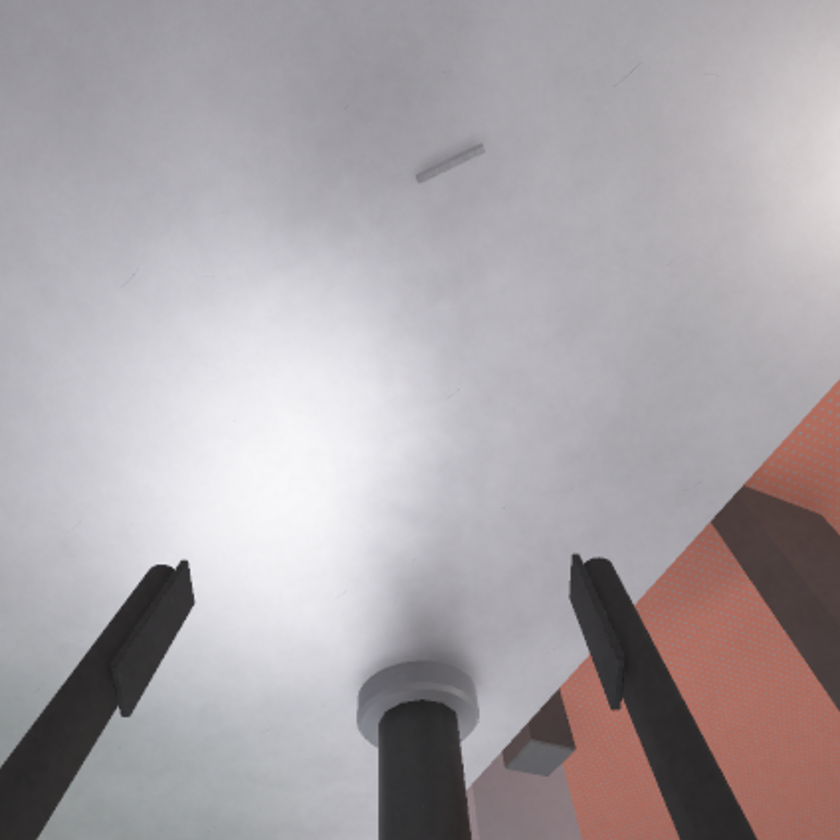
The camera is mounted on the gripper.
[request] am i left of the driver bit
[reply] yes
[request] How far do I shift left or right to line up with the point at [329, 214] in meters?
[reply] left by 0.032 m
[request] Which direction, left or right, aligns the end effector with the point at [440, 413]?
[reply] right
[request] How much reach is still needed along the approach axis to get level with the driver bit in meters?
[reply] 0.168 m
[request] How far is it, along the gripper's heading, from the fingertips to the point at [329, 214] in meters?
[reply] 0.174 m
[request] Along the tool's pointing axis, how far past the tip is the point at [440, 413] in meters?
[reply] 0.201 m
